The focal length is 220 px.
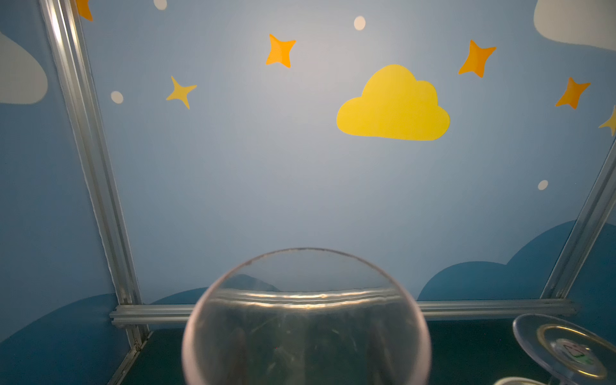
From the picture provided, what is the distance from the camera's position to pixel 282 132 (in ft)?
1.444

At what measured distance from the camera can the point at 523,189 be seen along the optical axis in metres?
0.539

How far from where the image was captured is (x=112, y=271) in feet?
1.607

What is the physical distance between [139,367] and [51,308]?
0.210 meters

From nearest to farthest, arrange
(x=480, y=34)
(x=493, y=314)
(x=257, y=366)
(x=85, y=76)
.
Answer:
1. (x=257, y=366)
2. (x=85, y=76)
3. (x=480, y=34)
4. (x=493, y=314)

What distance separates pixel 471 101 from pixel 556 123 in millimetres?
223

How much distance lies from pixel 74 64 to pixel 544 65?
900 millimetres

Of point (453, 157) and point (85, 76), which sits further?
point (453, 157)

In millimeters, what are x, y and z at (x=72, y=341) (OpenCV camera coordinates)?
(-451, 230, 417)

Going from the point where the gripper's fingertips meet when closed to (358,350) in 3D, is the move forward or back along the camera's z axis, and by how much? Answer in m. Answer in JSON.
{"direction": "back", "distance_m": 0.017}

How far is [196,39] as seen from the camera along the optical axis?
0.379 metres

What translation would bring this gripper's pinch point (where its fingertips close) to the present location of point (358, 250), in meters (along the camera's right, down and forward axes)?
(0.140, 0.036, 0.456)

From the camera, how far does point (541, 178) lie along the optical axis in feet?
1.749

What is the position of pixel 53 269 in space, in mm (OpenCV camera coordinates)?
(-446, 90, 383)

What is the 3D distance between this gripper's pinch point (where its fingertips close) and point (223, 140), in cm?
42.1

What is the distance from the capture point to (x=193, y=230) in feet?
1.606

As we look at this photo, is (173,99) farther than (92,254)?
No

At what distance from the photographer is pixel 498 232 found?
22.60 inches

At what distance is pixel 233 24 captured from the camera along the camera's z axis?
1.235 ft

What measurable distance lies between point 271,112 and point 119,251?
0.442 meters

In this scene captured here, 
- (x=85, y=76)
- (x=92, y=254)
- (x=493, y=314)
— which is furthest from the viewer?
(x=493, y=314)

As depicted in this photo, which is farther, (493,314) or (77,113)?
(493,314)

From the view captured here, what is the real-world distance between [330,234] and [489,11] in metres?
0.509

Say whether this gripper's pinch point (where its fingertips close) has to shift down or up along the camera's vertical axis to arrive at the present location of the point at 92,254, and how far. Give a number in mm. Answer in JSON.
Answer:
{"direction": "down", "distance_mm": 27}

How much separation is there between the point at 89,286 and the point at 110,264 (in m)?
0.051

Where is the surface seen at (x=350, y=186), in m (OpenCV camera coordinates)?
(0.108, -0.057, 0.492)

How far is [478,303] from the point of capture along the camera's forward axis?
622mm
